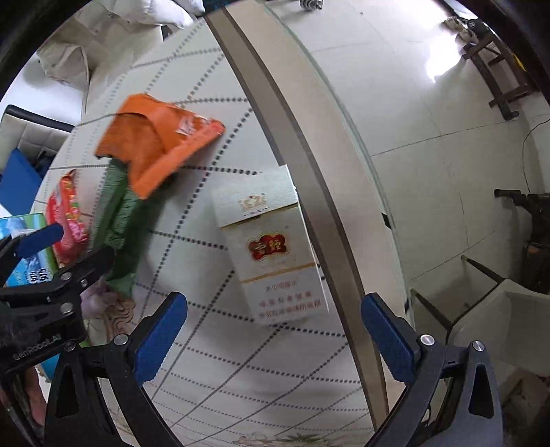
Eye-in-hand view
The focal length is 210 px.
Imagine wiping the image blank with a sideways stroke beginning at the left border. Does the orange bag at [153, 135] vanish ahead of the centre point?
yes
If a marble started at the orange bag at [153, 135] and rolled straight toward the left edge of the photo, would it cross the photo's centre line?
no
